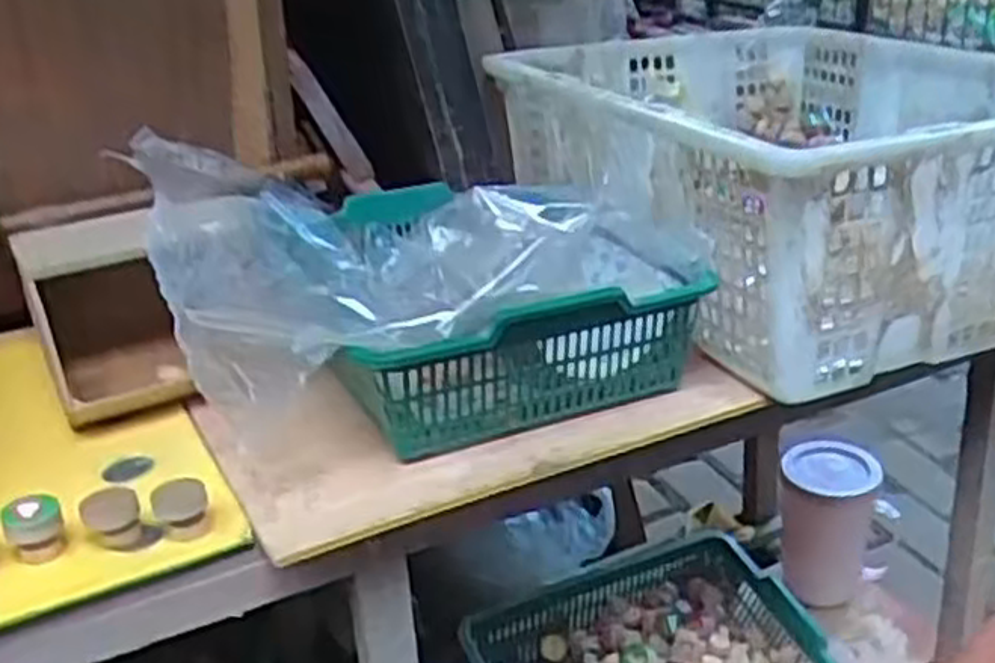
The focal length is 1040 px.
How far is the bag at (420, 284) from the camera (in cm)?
69.9
